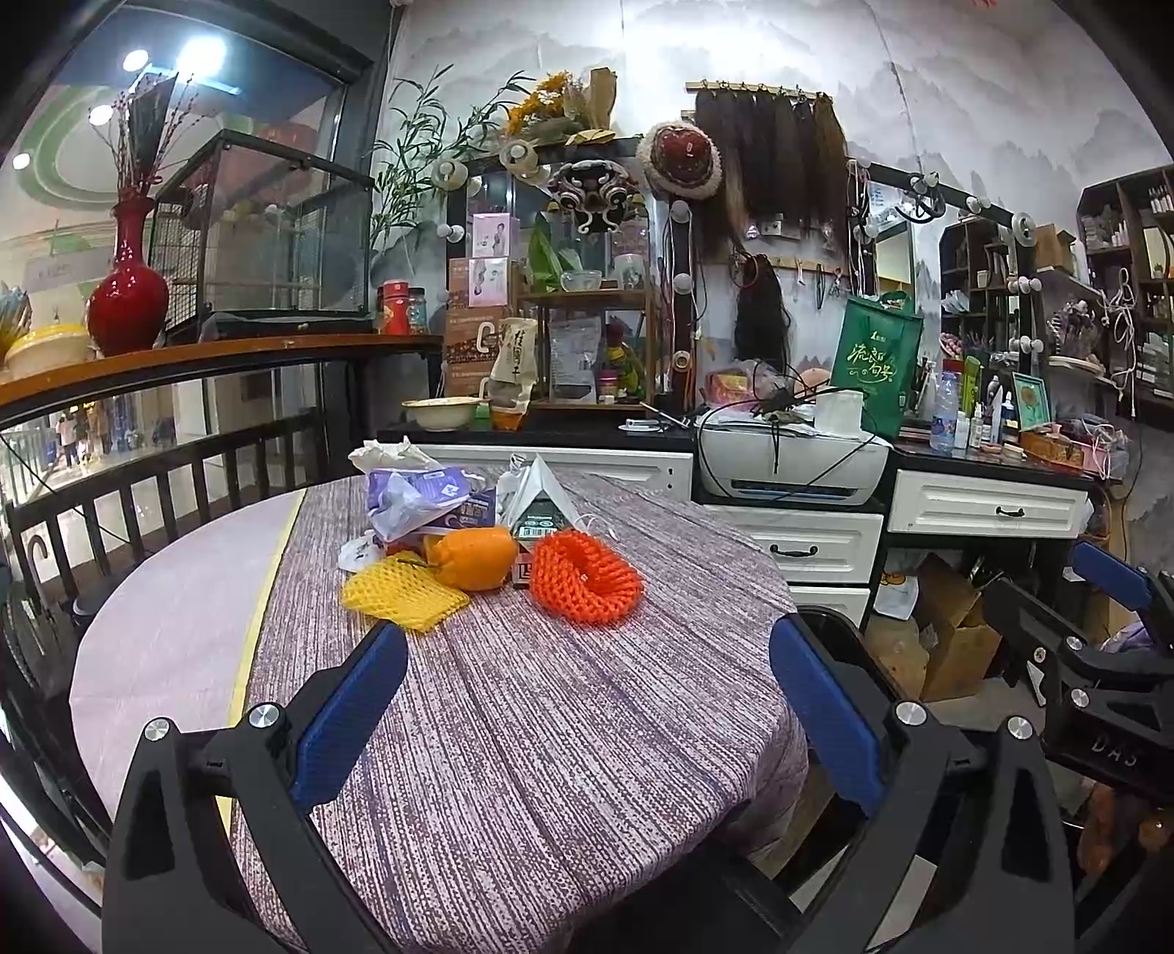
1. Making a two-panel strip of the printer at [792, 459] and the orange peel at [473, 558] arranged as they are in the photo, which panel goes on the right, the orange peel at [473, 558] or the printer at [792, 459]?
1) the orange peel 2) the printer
2) the printer
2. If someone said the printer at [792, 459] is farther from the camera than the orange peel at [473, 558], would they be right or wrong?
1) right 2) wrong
1) right
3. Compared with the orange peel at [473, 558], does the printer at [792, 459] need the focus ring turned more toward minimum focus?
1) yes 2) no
2) no
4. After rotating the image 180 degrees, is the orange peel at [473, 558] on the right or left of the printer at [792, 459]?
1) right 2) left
1) right
